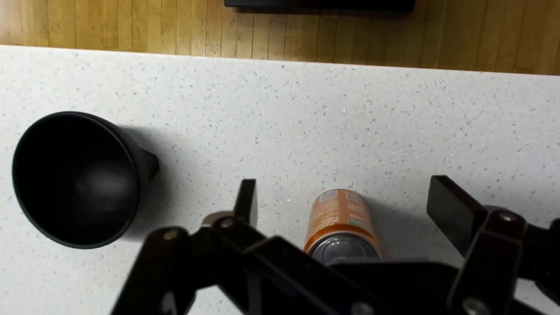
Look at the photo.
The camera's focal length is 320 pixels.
Input: Determine the distance from the orange can at column 342, row 219 to point column 361, row 31. (in cm) A rough figure will do.
Output: 105 cm
Input: Checking: how far is point column 530, row 195 from my camera right now in cm? A rough figure will do.
Output: 29 cm
Input: Report the depth value at the orange can at column 342, row 219. (in cm) A rough figure will do.
Output: 23 cm
Input: What distance separates point column 462, row 25 from the camera in cm? A rough figure will do.
Output: 109 cm
Input: How far is point column 361, row 31 from where the picture was taken in cm? A rough figure will do.
Output: 113 cm
Input: Let me know the depth of point column 378, row 30. (in cm) A rough figure will do.
Output: 112 cm
Input: Report the point-to-point distance between point column 300, row 126 and point column 102, row 72. (in cm) A rough figure will do.
Output: 21 cm
Input: For this image, determine the depth of point column 326, row 116. (in cm) A rough figure will do.
Output: 31 cm
